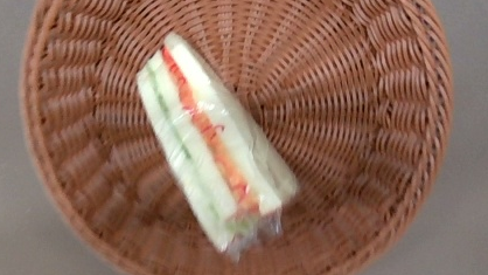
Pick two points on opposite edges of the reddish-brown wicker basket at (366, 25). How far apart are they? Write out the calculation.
Actual size: about 28.6 cm
Edges: (21, 95), (452, 95)
Size in the image = 452 - 21 = 431 px
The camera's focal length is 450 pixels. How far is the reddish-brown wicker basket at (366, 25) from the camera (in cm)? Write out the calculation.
Distance from the camera = focal length * actual size / size in the image = 450 * 28.6 / 431 = 29.9 cm
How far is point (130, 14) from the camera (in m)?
0.329
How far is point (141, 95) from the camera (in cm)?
31.2
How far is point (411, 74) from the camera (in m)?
0.309
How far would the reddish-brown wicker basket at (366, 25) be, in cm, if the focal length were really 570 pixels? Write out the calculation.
Distance from the camera = focal length * actual size / size in the image = 570 * 28.6 / 431 = 37.8 cm
